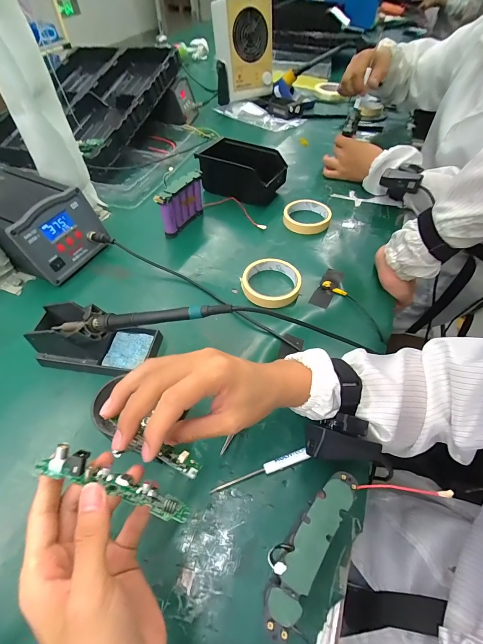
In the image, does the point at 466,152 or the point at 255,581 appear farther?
the point at 466,152

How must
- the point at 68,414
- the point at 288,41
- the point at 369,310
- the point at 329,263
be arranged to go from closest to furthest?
the point at 68,414
the point at 369,310
the point at 329,263
the point at 288,41

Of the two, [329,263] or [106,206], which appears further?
[106,206]

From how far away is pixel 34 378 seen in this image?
401 millimetres

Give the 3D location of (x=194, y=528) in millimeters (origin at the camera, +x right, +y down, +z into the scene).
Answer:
(-46, 203, 303)

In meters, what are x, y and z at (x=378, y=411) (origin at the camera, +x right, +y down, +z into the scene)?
(0.135, 0.088, 0.303)

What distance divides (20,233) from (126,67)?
0.791 m

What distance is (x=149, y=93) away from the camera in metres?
0.760

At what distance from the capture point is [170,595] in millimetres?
274

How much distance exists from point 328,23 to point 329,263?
6.641ft

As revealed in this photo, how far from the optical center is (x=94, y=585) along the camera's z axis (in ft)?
0.576

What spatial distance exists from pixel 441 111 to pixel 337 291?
665 mm

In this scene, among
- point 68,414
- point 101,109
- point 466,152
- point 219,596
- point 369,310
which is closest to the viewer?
point 219,596

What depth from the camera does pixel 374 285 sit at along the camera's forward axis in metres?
0.488

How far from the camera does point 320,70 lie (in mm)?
1235

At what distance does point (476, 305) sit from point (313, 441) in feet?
2.631

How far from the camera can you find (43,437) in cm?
36.0

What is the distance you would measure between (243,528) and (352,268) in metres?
0.401

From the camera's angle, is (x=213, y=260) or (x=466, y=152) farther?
(x=466, y=152)

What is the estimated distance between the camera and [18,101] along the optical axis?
1.495ft

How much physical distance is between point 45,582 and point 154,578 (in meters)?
0.128

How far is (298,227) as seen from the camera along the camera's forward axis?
57.1 cm

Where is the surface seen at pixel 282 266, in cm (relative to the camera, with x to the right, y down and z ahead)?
(6.7, -8.9, 49.9)
